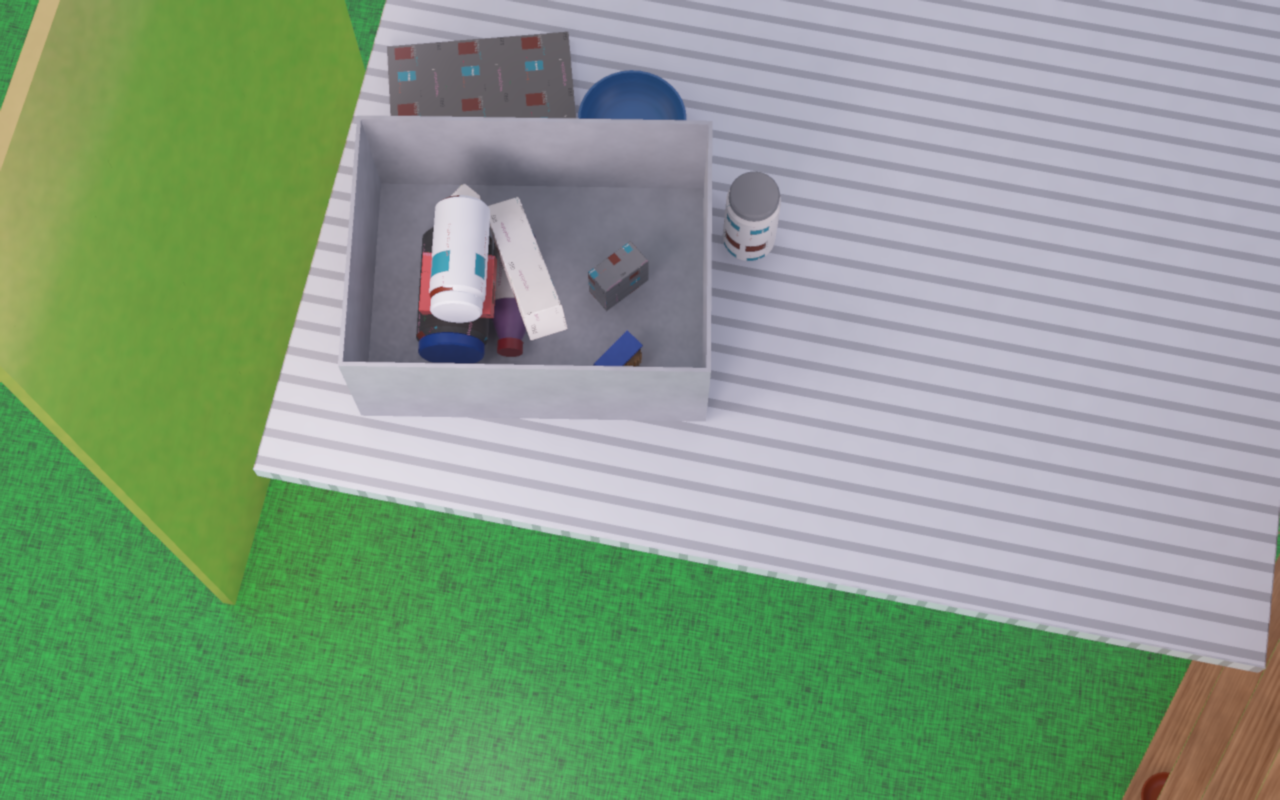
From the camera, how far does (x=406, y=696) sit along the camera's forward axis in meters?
2.880

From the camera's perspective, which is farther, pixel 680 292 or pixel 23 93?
pixel 680 292

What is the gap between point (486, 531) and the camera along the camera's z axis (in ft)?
9.734

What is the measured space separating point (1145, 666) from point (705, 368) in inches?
50.25

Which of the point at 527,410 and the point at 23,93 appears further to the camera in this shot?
the point at 527,410

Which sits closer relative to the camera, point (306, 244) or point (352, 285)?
point (352, 285)

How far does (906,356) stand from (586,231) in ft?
1.342

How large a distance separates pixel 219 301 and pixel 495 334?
1.907 feet

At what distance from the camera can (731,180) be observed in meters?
2.212

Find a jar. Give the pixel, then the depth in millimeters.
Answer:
(751,216), 2060 millimeters

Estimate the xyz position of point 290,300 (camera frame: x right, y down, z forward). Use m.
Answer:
(-0.558, -0.159, 2.911)

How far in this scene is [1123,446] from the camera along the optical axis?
210.1 centimetres

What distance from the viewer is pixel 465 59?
7.392ft

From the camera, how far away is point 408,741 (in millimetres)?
2857

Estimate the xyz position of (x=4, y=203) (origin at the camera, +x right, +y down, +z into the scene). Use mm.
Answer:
(-627, -194, 1798)

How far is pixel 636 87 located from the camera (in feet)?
7.337

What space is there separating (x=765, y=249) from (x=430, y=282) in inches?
16.00

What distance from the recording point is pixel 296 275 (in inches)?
114.90
